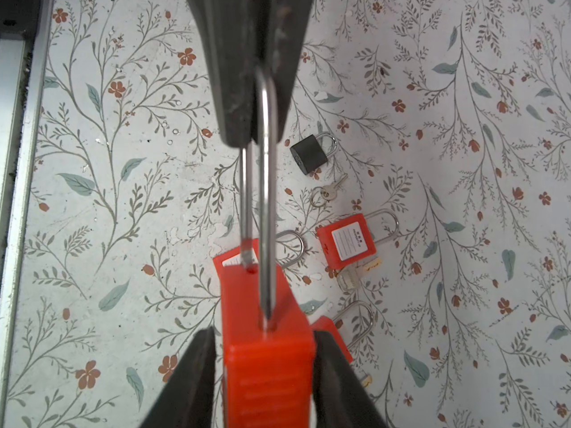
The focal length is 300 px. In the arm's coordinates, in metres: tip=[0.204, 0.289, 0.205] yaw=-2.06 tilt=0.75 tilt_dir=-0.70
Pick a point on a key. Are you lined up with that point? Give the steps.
Key: at (328, 190)
Spot straight below the gripper: (260, 347)
Offset right in the image ≈ 0.108 m
Offset up in the image ≈ 0.093 m
Image right, in the arm's axes = (cos(yaw), sin(yaw)) = (cos(-2.06), sin(-2.06)) = (-0.470, -0.883)
Image up, in the arm's axes = (-sin(yaw), cos(yaw)) = (0.883, -0.470)
Move = offset right × image right + offset up × image up = 0.108 × (-0.470, -0.883) + 0.093 × (0.883, -0.470) = (0.031, -0.139) m
Goal = tip + move = (0.204, 0.289) + (0.031, -0.139) = (0.235, 0.150) m
Distance to move = √(0.031² + (-0.139)²) = 0.142 m
Lined up (within 0.02 m)? 0.142 ≥ 0.02, so no
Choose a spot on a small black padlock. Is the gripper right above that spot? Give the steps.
Small black padlock: at (312, 154)
Spot straight below the gripper: (260, 347)
Offset right in the image ≈ 0.089 m
Offset up in the image ≈ 0.125 m
Image right, in the arm's axes = (cos(yaw), sin(yaw)) = (cos(-2.06), sin(-2.06)) = (-0.470, -0.883)
Image up, in the arm's axes = (-sin(yaw), cos(yaw)) = (0.883, -0.470)
Move = offset right × image right + offset up × image up = 0.089 × (-0.470, -0.883) + 0.125 × (0.883, -0.470) = (0.069, -0.137) m
Goal = tip + move = (0.204, 0.289) + (0.069, -0.137) = (0.273, 0.152) m
Distance to move = √(0.069² + (-0.137)²) = 0.153 m
Lined up (within 0.02 m)? 0.153 ≥ 0.02, so no
